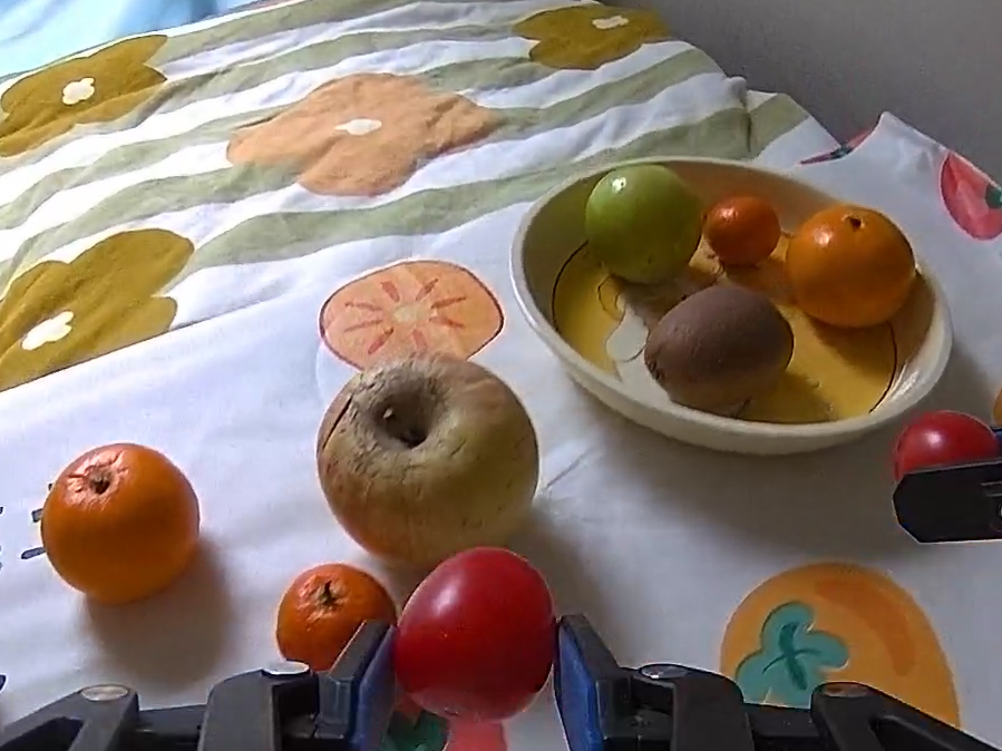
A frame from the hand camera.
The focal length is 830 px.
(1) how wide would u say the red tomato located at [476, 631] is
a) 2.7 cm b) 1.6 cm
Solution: a)
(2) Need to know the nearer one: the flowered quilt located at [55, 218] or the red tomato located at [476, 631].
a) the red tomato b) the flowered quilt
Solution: a)
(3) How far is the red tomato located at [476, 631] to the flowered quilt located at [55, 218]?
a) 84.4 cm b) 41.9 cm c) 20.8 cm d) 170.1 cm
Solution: a)
